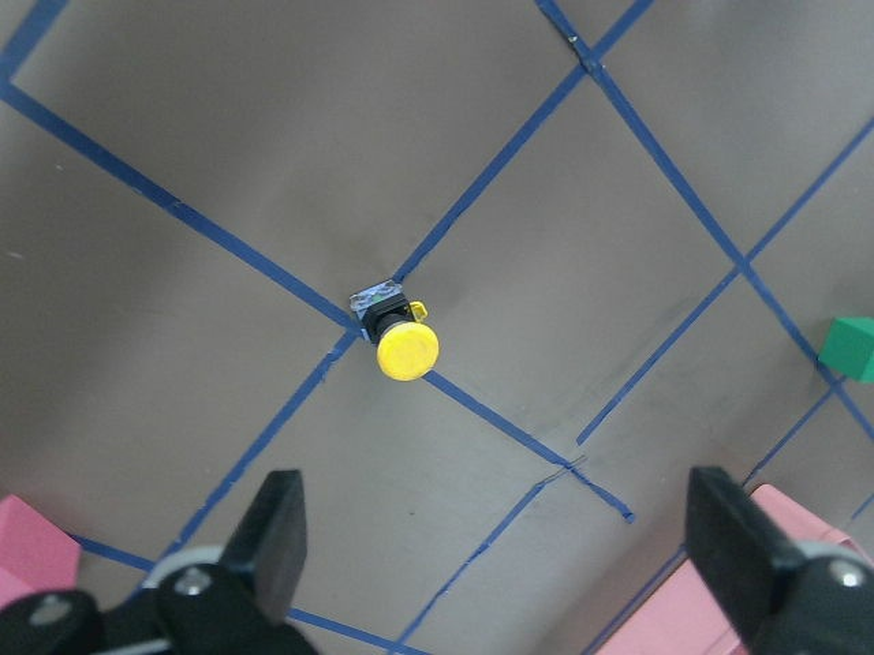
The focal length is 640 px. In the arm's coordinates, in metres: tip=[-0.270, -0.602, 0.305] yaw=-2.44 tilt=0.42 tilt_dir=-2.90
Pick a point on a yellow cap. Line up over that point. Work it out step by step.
Yellow cap: at (407, 348)
Spot straight below the gripper: (308, 231)
Error right in the image ≈ 0.040 m
Error up in the image ≈ -0.059 m
Image right, in the arm's axes = (cos(yaw), sin(yaw)) = (cos(-2.44), sin(-2.44)) = (-0.764, -0.645)
Image up, in the arm's axes = (-sin(yaw), cos(yaw)) = (0.645, -0.764)
Move = error right × image right + error up × image up = 0.040 × (-0.764, -0.645) + (-0.059) × (0.645, -0.764) = (-0.069, 0.019) m
Target = tip + move = (-0.270, -0.602) + (-0.069, 0.019) = (-0.339, -0.583) m
Length of the move = √((-0.069)² + 0.019²) = 0.072 m
Lined up before moving (within 0.02 m)? 0.072 ≥ 0.02, so no
